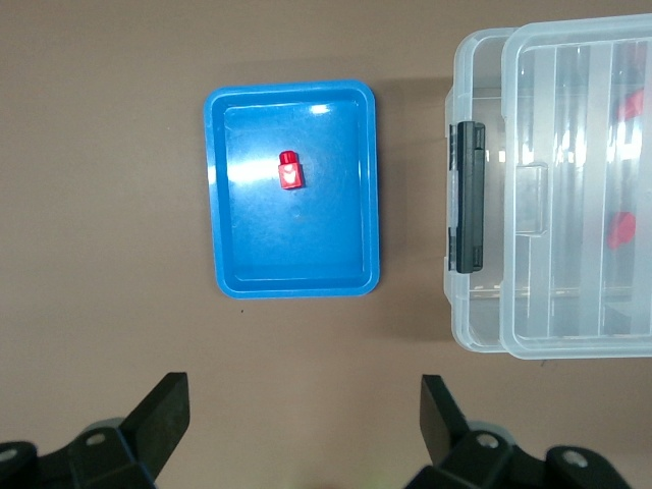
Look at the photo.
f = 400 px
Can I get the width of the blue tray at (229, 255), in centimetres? 26.5 centimetres
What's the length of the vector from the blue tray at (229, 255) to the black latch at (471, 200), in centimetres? 39.1 centimetres
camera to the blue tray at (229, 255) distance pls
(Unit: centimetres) 65.8 centimetres
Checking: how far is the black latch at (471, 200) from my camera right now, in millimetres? 465 millimetres
